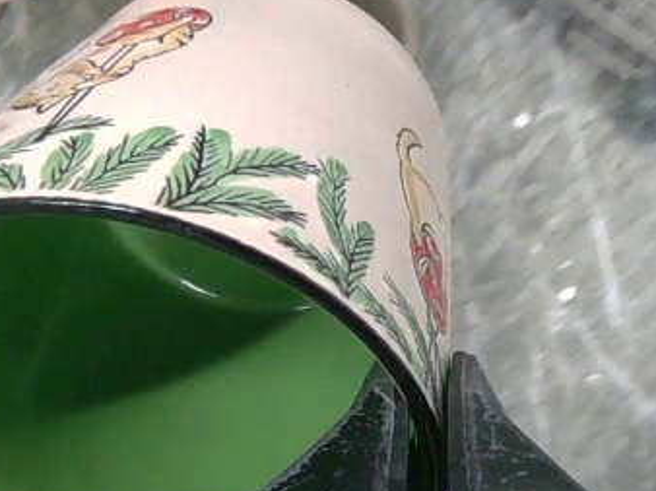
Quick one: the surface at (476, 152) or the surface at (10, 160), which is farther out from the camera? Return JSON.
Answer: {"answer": "surface at (476, 152)"}
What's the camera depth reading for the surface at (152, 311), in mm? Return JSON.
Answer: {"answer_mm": 189}
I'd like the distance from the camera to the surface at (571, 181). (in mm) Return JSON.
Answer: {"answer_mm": 394}
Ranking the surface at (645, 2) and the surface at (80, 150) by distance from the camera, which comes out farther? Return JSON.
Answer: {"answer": "surface at (645, 2)"}
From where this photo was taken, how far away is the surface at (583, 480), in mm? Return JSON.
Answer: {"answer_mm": 379}
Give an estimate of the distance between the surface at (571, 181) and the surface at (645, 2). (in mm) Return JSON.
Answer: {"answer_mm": 112}
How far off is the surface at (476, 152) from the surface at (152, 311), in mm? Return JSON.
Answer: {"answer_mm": 244}
